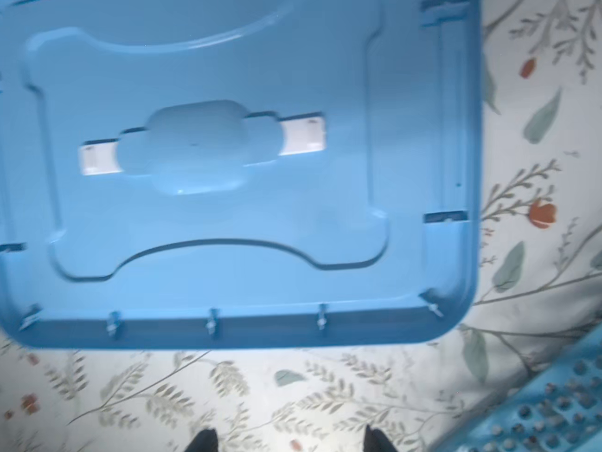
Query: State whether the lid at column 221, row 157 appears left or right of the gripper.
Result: left
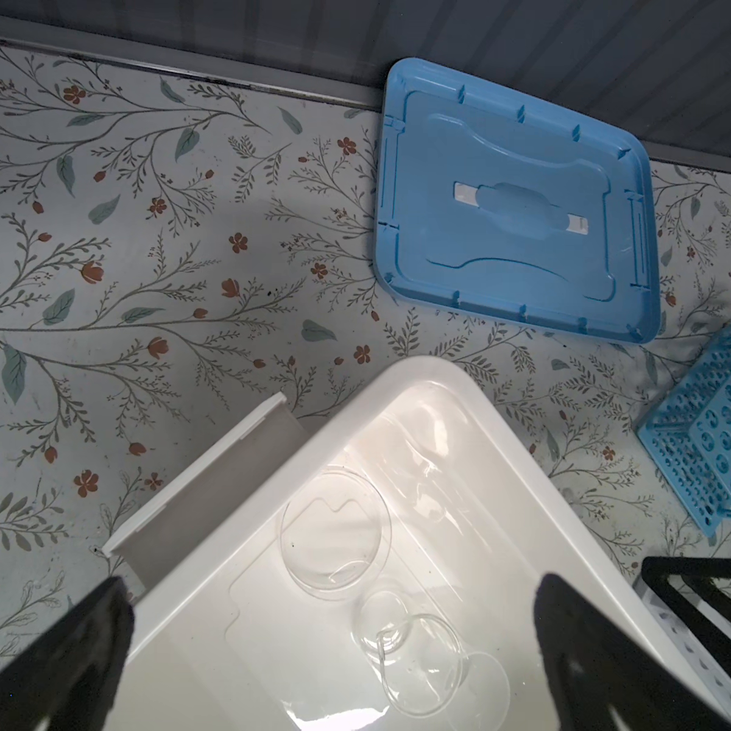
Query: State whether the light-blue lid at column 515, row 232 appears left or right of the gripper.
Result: right
